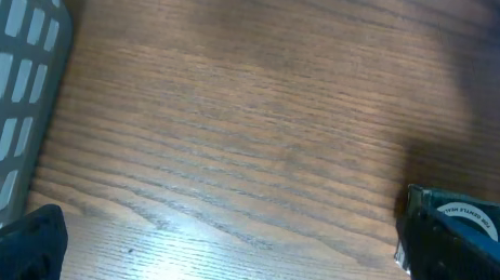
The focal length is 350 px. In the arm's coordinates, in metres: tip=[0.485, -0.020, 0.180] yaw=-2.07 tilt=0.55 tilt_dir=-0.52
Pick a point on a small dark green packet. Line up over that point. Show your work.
Small dark green packet: pixel (483, 214)
Where the gripper would land: (228, 165)
Gap right in the picture ≈ 0.178 m
Gap up in the picture ≈ -0.029 m
Picture right, in the arm's axes = (cos(yaw), sin(yaw)) = (cos(-2.07), sin(-2.07)) = (-0.479, -0.878)
Picture up, in the arm's axes = (-sin(yaw), cos(yaw)) = (0.878, -0.479)
Move = gap right × picture right + gap up × picture up = 0.178 × (-0.479, -0.878) + (-0.029) × (0.878, -0.479) = (-0.111, -0.142) m
Goal = tip + move = (0.485, -0.020) + (-0.111, -0.142) = (0.374, -0.162) m
Distance to move = √((-0.111)² + (-0.142)²) = 0.180 m
Lined up before moving (within 0.02 m)? 0.180 ≥ 0.02, so no
